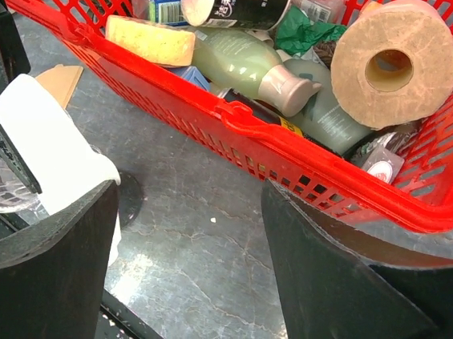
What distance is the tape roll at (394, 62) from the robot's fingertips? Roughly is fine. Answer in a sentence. The Euclidean distance from the gripper fingertips to the tape roll at (394, 62) is 12 in.
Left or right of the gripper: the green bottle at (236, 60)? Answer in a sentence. To line up with the green bottle at (236, 60), the gripper must shift right.
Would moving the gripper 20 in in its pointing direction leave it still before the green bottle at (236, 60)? no
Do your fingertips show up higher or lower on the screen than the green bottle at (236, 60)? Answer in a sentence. The fingertips are lower in the photo.
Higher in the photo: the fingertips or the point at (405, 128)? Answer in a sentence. In the photo, the point at (405, 128) appears higher than the fingertips.
